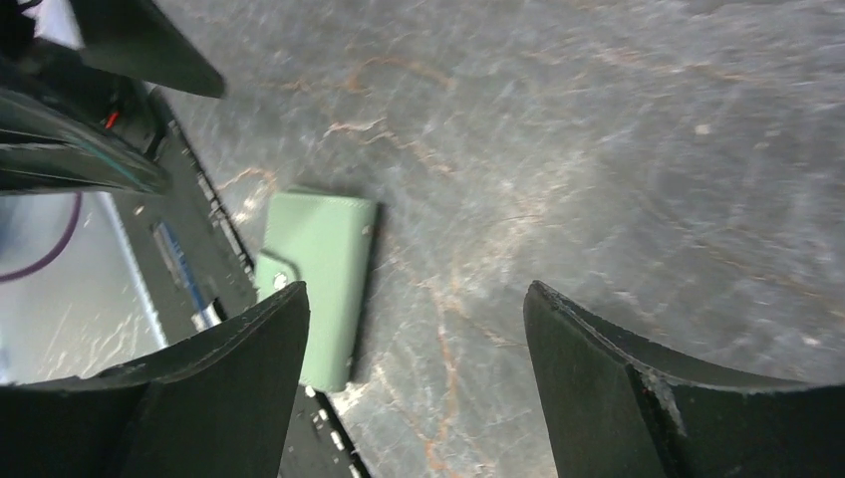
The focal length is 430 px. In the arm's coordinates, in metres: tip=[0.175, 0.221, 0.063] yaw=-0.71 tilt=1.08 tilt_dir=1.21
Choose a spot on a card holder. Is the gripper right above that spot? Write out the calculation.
Card holder: pixel (318, 236)
Spot straight below the gripper: (487, 286)
Gap right in the image: about -0.096 m
Gap up in the image: about 0.028 m
Image right, in the arm's axes = (cos(yaw), sin(yaw)) = (cos(-0.71), sin(-0.71)) = (0.758, -0.652)
Image up, in the arm's axes = (-sin(yaw), cos(yaw)) = (0.652, 0.758)
Move = gap right * image right + gap up * image up = -0.096 * (0.758, -0.652) + 0.028 * (0.652, 0.758) = (-0.055, 0.084) m
New position = tip + move = (0.175, 0.221) + (-0.055, 0.084) = (0.120, 0.305) m
Length of the move = sqrt((-0.055)^2 + 0.084^2) = 0.100 m
Lined up (within 0.02 m)? 0.100 >= 0.02, so no
